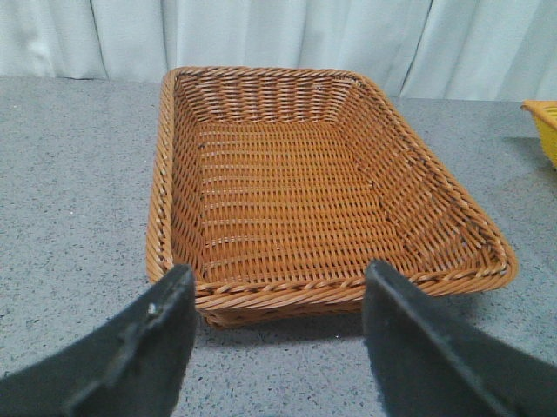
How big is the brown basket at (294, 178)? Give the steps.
Real size ≈ 24.1 cm
Opposite edges: (151, 197), (469, 197)
Apparent size = 469 - 151 = 318 px
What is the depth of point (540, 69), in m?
0.682
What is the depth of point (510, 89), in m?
0.694
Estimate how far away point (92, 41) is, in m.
0.543
